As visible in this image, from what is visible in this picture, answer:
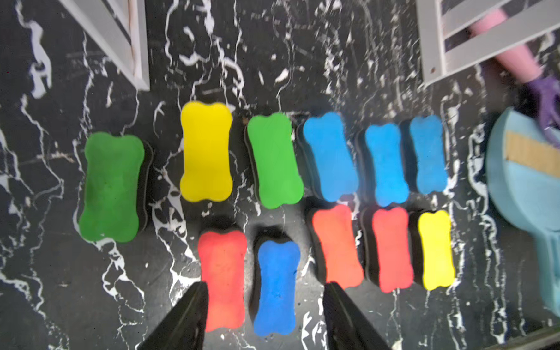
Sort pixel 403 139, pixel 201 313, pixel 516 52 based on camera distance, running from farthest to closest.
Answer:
pixel 516 52 > pixel 403 139 > pixel 201 313

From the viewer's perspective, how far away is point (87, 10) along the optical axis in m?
0.092

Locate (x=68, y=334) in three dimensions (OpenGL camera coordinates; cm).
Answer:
(-15.9, -11.2, -14.9)

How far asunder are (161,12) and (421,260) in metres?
0.316

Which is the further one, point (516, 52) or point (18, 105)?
point (516, 52)

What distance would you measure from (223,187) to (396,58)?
217 millimetres

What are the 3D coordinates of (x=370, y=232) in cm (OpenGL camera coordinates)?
(8.4, -5.1, -20.5)

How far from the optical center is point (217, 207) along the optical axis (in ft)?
0.595

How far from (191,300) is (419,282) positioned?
226mm

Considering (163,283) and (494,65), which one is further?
(494,65)

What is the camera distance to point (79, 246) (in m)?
0.152

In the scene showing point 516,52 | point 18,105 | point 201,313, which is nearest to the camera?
point 201,313

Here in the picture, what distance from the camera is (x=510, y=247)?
27.4 cm

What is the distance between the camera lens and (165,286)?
0.169 meters

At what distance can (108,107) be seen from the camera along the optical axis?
158 millimetres

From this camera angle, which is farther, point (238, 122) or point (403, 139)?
point (403, 139)

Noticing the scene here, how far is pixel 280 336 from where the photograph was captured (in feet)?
0.639

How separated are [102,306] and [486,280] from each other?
393mm

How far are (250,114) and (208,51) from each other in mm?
61

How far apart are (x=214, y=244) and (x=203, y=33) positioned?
0.541 ft

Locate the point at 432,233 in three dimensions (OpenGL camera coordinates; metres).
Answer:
(0.149, -0.054, -0.218)

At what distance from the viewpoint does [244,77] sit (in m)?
0.187

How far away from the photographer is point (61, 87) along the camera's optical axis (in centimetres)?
15.0
